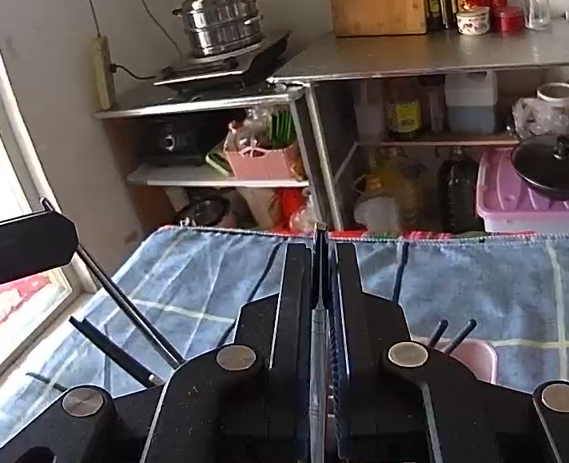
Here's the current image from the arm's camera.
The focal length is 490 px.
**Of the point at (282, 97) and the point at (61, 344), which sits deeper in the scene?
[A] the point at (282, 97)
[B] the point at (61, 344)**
A

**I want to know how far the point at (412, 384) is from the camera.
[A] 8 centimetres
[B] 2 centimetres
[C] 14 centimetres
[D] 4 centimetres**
A

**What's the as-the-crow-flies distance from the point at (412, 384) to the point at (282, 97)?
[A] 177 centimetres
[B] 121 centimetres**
B

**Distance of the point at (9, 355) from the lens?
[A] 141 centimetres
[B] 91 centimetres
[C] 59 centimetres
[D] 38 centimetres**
A

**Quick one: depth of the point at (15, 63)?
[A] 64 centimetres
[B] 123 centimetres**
B

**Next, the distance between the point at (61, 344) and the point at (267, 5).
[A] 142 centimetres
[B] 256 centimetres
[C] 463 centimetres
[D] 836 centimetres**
A

